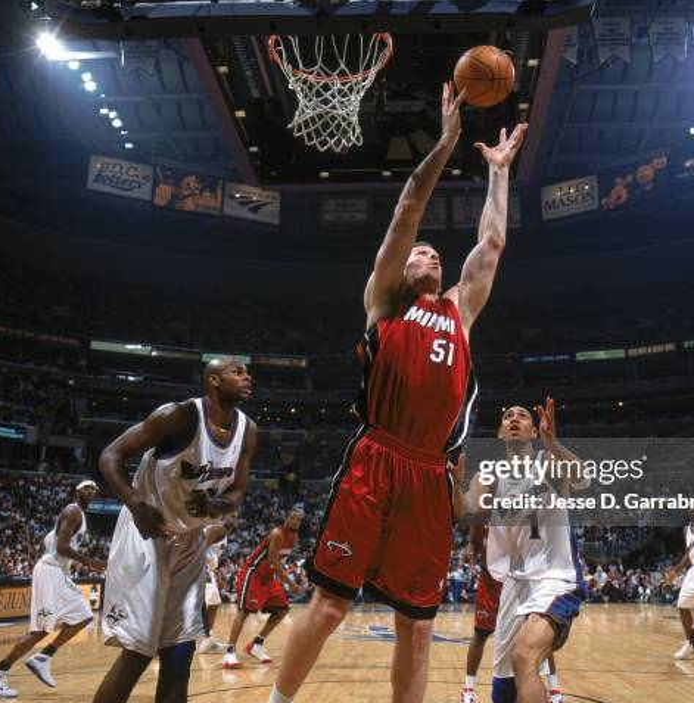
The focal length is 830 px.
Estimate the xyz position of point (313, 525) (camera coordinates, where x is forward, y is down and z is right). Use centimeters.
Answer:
(3138, 650, -125)

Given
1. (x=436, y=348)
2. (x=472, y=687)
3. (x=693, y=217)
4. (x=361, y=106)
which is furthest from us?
(x=693, y=217)

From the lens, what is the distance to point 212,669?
9.38m

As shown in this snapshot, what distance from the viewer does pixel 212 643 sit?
11.6 m

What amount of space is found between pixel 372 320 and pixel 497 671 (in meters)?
2.70

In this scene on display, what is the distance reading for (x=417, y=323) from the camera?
3735 millimetres

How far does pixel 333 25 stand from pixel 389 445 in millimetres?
3028

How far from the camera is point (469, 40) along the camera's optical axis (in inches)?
294

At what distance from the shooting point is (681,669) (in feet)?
32.3

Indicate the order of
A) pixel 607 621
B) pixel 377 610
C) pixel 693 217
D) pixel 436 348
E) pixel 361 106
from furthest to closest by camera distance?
pixel 693 217 > pixel 377 610 > pixel 607 621 > pixel 361 106 > pixel 436 348

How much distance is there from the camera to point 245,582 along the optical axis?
10.3 m

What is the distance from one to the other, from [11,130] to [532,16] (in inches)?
1051

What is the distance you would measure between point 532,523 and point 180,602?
7.54ft

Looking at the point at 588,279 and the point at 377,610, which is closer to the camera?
the point at 377,610

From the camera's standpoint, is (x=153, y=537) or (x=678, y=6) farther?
(x=678, y=6)

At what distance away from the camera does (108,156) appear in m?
28.5

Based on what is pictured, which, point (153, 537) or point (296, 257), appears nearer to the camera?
point (153, 537)

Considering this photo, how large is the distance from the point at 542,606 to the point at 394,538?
1.69 meters

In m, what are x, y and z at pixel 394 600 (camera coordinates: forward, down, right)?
(3.56, 1.06, 0.20)

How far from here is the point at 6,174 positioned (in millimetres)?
31677

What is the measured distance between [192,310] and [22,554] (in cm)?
1830

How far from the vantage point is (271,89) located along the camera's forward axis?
928 centimetres

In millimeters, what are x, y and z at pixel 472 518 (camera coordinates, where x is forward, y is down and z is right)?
(6452, 1292, 974)
